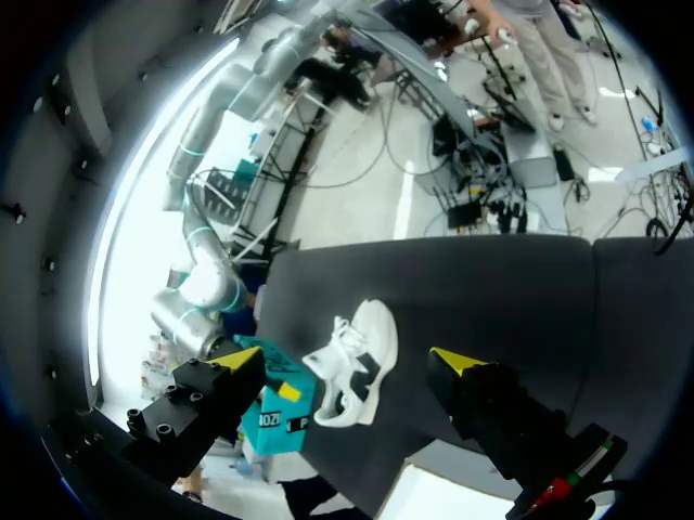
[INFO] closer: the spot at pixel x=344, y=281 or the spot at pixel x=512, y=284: The spot at pixel x=512, y=284
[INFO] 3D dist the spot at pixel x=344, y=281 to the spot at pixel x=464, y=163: 99.0cm
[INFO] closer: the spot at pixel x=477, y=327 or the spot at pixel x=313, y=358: The spot at pixel x=477, y=327
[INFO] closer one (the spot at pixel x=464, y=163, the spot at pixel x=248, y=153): The spot at pixel x=464, y=163
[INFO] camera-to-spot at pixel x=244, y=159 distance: 259.6cm
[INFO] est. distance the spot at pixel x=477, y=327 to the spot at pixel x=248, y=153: 345.8cm
